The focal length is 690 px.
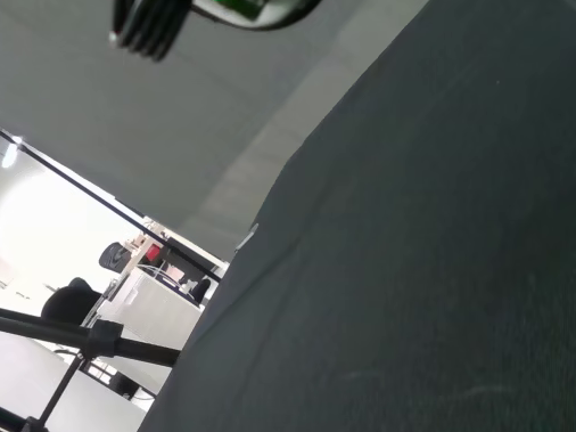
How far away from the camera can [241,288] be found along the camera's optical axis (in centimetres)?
62.8

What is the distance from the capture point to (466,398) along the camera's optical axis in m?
0.20

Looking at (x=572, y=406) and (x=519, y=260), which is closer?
(x=572, y=406)

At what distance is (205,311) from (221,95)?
1177mm

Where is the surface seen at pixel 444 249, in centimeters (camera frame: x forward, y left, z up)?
(28.8, -6.4, -1.4)

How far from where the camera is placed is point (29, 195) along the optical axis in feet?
21.72

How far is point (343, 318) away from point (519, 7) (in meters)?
0.22

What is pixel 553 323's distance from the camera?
192 millimetres

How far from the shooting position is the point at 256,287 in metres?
0.57

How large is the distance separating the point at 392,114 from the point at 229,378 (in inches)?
9.22

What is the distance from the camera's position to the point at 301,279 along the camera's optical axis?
1.512 feet

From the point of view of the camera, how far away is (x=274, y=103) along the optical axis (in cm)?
180.2

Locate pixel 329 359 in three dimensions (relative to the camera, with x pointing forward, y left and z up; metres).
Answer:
(0.321, -0.019, -0.067)

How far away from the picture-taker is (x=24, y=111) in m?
2.06

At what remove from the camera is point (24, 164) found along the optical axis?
671.6 cm

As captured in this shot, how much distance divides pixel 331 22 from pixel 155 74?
50.7cm

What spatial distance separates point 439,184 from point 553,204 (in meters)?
0.11

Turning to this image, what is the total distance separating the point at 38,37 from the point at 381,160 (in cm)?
159.6

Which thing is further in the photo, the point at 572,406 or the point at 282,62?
the point at 282,62

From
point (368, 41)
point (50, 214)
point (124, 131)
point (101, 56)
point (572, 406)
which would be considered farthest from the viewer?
point (50, 214)

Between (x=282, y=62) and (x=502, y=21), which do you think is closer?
(x=502, y=21)

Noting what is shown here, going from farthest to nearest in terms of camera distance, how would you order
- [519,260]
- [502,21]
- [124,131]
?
[124,131] → [502,21] → [519,260]

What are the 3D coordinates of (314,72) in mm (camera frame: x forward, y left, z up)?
(1705, -65, 350)
